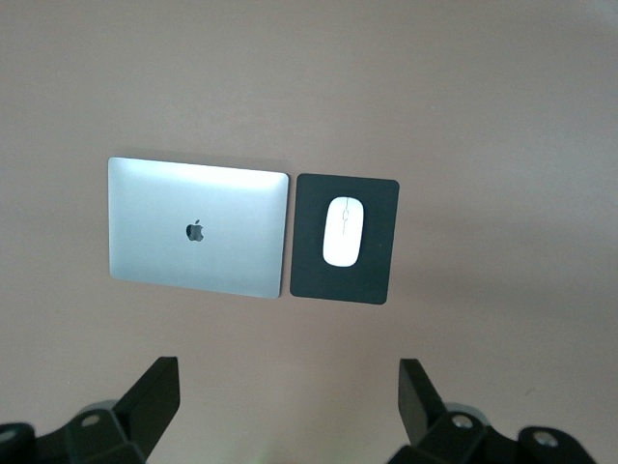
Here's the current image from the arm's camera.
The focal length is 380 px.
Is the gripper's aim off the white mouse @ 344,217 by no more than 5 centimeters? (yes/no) No.
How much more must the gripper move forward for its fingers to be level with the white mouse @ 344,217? Approximately 44.2 centimeters.
